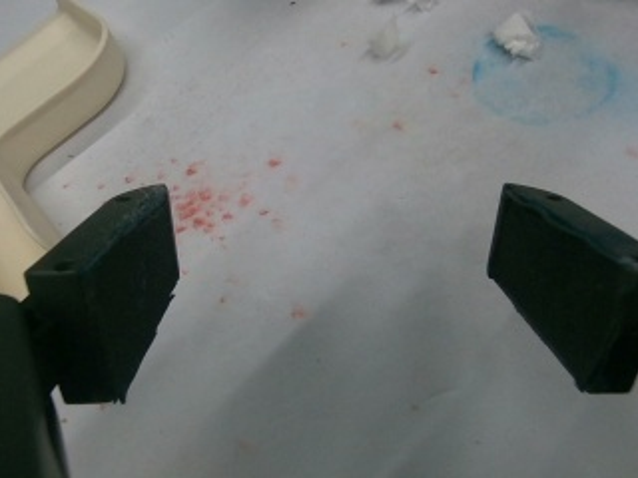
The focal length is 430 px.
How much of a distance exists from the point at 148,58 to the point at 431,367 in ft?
0.614

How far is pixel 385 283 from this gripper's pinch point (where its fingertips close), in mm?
29

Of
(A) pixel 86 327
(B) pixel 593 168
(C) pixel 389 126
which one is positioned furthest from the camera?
(C) pixel 389 126

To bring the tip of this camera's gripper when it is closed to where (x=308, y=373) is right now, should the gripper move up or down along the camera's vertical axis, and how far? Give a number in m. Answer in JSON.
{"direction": "down", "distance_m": 0.041}

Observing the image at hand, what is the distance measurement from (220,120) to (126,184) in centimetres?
4.4

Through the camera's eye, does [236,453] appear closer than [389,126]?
Yes

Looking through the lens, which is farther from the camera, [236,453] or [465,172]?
[465,172]

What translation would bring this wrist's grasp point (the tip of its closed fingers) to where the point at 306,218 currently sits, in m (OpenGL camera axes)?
(-0.007, 0.002, -0.033)

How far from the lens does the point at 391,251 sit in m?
0.129

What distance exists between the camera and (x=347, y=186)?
0.144 meters

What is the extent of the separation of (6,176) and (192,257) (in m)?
0.086

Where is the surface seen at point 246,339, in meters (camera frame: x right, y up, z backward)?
(-0.021, -0.029, -0.124)

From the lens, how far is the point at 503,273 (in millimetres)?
99

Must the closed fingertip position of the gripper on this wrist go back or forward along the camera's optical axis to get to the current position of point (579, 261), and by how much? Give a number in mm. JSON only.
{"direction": "back", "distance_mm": 30}

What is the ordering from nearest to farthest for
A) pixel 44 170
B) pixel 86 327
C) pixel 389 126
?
1. pixel 86 327
2. pixel 389 126
3. pixel 44 170

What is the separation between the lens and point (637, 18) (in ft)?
0.508

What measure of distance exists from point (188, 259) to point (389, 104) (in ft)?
0.296

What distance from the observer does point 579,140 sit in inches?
5.32

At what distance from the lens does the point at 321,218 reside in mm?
140

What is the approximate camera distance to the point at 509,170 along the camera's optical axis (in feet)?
0.442

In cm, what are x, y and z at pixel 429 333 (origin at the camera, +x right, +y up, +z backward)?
(2.9, -2.5, -11.5)

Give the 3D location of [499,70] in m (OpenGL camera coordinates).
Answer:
(0.065, 0.061, -0.156)

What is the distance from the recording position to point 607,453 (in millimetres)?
95

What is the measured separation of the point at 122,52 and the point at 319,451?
194mm

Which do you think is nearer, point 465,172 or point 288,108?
point 465,172

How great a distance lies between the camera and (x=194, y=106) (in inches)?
7.08

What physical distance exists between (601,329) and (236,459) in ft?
0.285
